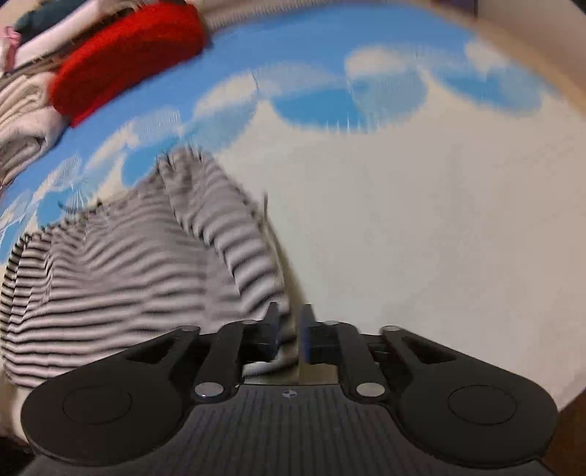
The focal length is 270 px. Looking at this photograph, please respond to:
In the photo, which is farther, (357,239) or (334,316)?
(357,239)

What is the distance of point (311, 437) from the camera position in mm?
43

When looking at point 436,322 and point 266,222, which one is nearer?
point 436,322

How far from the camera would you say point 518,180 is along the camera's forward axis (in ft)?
0.811

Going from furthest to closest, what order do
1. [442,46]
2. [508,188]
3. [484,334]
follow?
[442,46]
[508,188]
[484,334]

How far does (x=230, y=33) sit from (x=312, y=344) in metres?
1.071

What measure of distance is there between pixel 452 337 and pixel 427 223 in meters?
0.115

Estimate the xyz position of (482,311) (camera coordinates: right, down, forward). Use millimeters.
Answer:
(168, 57, 194)

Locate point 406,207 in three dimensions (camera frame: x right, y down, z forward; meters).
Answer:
(0.118, -0.040, 0.264)

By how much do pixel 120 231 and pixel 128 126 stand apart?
447 mm

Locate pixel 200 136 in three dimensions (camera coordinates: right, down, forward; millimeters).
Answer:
(-151, -182, 414)

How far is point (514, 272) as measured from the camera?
0.658 ft

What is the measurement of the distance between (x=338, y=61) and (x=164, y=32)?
0.545 metres

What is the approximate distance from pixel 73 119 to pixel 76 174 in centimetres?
45.3

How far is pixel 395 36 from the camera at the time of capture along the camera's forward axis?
0.507 meters

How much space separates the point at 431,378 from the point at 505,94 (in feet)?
1.805

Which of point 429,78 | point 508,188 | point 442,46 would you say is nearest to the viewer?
point 508,188

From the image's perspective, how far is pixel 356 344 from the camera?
0.083 m

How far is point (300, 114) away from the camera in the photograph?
0.384m

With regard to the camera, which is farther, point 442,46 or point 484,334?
point 442,46

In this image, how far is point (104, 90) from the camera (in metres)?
0.650

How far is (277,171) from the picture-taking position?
1.075ft

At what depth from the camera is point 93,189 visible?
43.1cm
